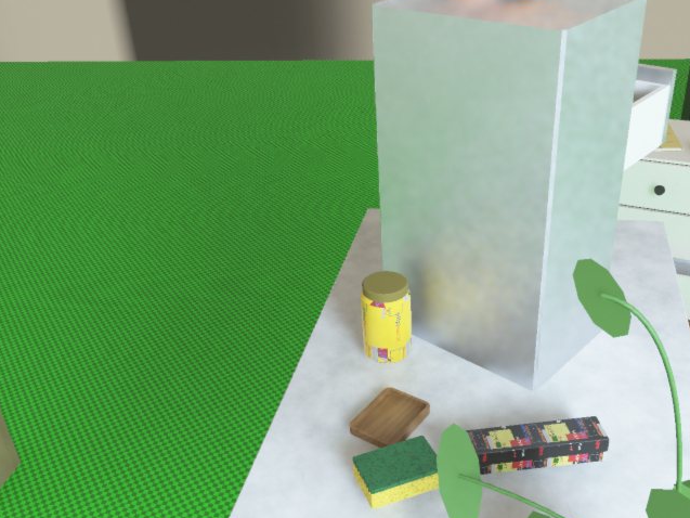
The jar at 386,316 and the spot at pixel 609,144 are 37.1 centimetres apart.
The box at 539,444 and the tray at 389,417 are 20.5 centimetres apart.
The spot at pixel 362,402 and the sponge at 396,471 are 17.2 centimetres apart.
